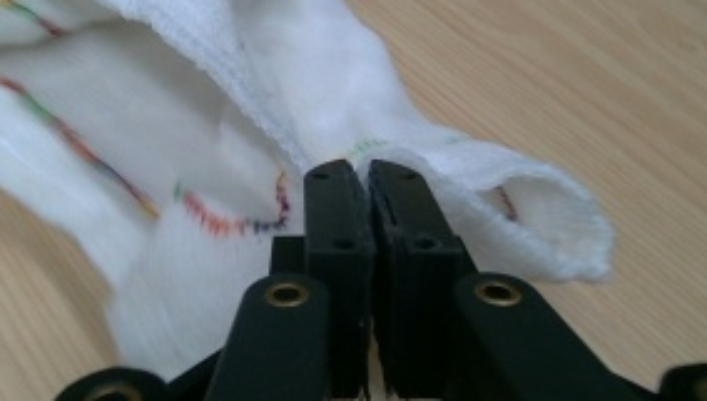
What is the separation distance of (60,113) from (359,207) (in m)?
0.119

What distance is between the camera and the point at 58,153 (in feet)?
0.519

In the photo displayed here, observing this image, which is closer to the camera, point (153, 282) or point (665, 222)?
point (153, 282)

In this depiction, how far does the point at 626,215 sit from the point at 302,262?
6.07 inches

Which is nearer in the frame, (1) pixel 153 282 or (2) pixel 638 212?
(1) pixel 153 282

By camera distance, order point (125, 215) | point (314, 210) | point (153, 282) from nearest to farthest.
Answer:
1. point (314, 210)
2. point (153, 282)
3. point (125, 215)

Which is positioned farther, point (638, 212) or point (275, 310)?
point (638, 212)

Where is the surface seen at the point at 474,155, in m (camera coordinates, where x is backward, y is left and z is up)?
(-0.182, -0.040, 0.015)

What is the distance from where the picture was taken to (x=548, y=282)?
170 mm

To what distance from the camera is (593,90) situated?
228mm

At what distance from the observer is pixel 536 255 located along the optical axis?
163mm

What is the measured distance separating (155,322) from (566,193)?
0.126 metres

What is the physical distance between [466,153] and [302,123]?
5.6cm

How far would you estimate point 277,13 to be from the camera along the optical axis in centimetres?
19.5

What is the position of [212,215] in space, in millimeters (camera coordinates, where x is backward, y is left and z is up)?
(-142, 38, -4)

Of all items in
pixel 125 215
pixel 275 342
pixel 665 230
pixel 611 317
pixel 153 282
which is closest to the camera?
pixel 275 342

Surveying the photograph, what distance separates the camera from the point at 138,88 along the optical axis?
6.37 inches

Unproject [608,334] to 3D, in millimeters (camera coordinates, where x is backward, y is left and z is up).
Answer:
(-175, -78, -41)

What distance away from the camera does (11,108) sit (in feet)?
0.525

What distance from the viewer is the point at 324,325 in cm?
6.5

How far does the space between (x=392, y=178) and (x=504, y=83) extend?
0.434 feet

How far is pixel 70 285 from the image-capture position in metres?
0.146

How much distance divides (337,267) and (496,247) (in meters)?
0.094
